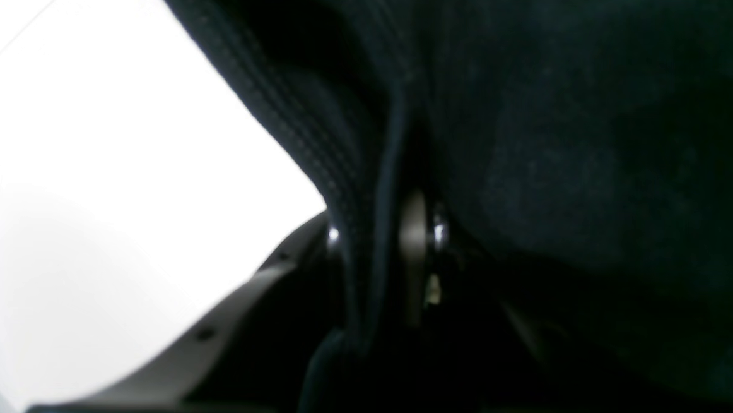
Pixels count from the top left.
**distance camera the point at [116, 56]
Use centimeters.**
Roughly 18 cm.

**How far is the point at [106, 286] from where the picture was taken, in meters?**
Roughly 0.21 m.

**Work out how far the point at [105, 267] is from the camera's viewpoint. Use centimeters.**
Roughly 21 cm.

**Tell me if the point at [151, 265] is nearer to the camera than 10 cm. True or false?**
False.

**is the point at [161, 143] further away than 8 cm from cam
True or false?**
True.

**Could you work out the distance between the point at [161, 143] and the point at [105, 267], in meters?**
Roughly 0.09 m.

